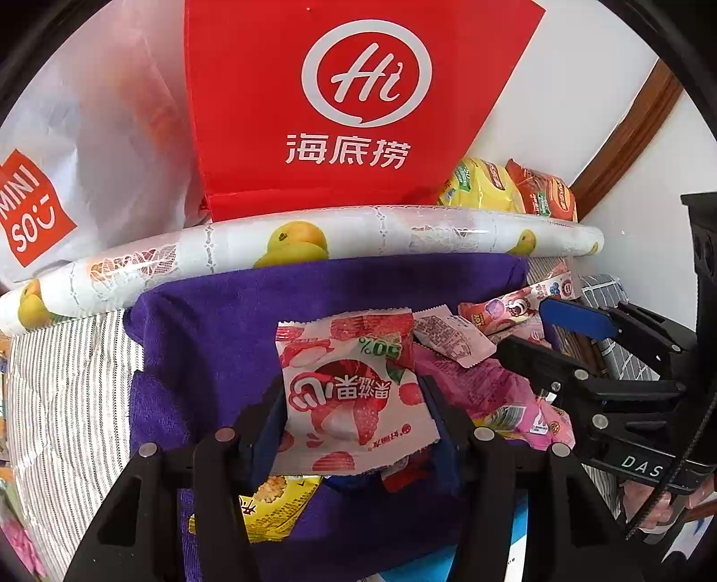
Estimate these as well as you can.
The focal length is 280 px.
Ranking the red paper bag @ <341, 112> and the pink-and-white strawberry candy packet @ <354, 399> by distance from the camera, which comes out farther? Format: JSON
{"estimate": "red paper bag"}

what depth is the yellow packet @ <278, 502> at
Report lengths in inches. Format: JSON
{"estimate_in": 4.2}

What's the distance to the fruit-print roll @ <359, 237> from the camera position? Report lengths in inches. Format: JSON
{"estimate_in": 7.5}

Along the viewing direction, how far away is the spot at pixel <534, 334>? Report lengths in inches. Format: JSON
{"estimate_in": 7.7}

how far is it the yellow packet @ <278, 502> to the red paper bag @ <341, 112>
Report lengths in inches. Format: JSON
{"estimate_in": 9.0}

